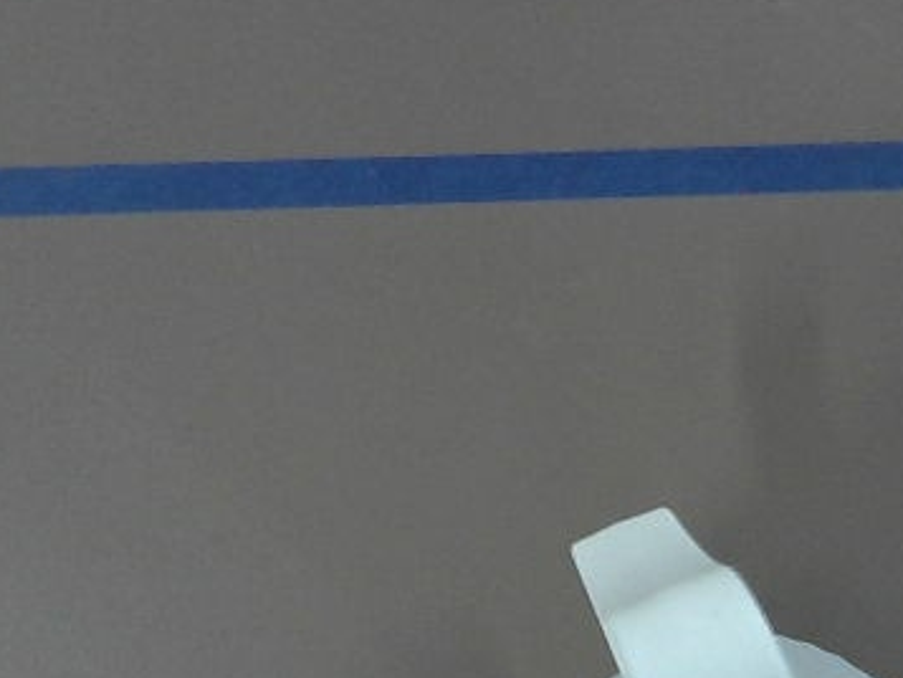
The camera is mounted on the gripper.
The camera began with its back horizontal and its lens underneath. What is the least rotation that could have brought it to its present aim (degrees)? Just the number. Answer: 3
